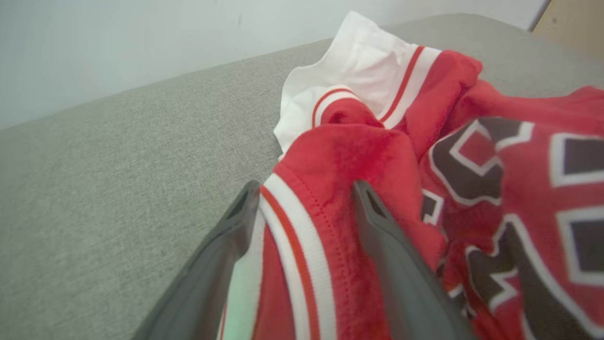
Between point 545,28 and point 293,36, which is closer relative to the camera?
point 293,36

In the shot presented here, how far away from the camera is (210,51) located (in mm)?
400

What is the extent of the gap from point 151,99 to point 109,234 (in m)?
0.13

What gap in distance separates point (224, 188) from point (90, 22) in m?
0.36

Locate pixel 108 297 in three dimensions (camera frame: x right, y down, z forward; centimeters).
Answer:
(-8.5, 5.6, 9.4)

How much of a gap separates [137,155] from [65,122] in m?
0.09

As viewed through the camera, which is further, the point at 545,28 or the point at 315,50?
the point at 545,28

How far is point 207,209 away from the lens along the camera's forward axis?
124 mm

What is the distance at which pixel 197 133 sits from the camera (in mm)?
165

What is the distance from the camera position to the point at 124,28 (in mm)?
323

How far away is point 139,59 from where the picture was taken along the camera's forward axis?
353 mm

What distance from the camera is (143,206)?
0.406 feet

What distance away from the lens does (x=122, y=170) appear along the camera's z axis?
5.55 inches

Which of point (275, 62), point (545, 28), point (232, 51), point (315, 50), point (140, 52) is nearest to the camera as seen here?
point (275, 62)

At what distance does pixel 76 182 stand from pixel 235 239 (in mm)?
129

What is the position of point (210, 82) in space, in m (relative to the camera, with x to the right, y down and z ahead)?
(-0.088, -0.084, 0.223)

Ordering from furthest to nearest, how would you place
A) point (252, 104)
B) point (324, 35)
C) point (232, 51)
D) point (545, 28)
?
point (545, 28), point (324, 35), point (232, 51), point (252, 104)

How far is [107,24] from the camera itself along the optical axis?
310mm

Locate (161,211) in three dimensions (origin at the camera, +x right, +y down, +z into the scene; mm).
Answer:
(-77, 23, 122)

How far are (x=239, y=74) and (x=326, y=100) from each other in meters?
0.15

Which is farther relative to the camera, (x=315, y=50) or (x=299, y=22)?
(x=299, y=22)

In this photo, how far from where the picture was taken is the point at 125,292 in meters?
0.10

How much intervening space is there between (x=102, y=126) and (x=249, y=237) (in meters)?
0.17
